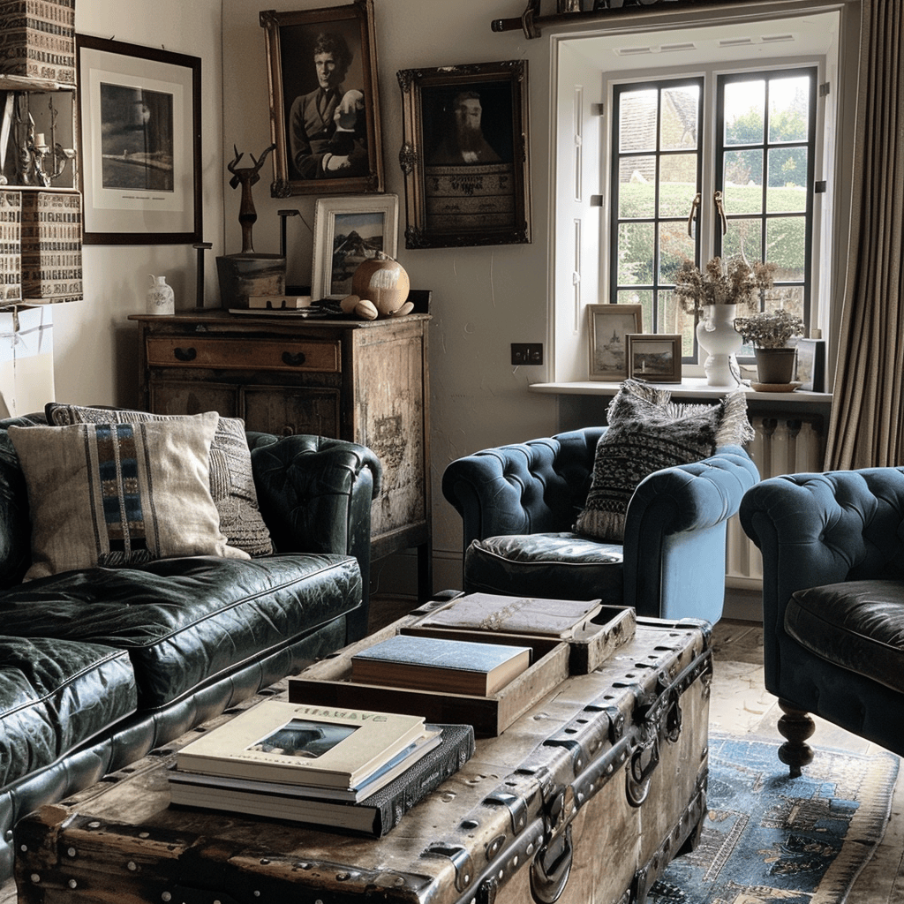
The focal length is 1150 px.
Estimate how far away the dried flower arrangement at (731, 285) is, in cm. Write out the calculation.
Endpoints: (674, 289), (773, 276)
Actual span: about 37.7 cm
Apparent span = sqrt((773 - 674)^2 + (289 - 276)^2) = 100 px
Depth = focal length * actual span / apparent span = 1150 * 37.7 / 100 = 433.6 cm
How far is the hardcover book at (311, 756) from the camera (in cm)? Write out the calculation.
Endpoints: (178, 768), (422, 719)
Actual span: about 33.2 cm
Apparent span = sqrt((422 - 178)^2 + (768 - 719)^2) = 249 px
Depth = focal length * actual span / apparent span = 1150 * 33.2 / 249 = 153.3 cm
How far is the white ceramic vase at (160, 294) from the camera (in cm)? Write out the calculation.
Endpoints: (160, 276), (160, 314)
Actual span: about 14.5 cm
Apparent span = 314 - 276 = 38 px
Depth = focal length * actual span / apparent span = 1150 * 14.5 / 38 = 438.8 cm
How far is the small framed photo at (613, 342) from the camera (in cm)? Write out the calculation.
Endpoints: (614, 304), (614, 380)
Actual span: about 31.2 cm
Apparent span = 380 - 304 = 76 px
Depth = focal length * actual span / apparent span = 1150 * 31.2 / 76 = 472.1 cm
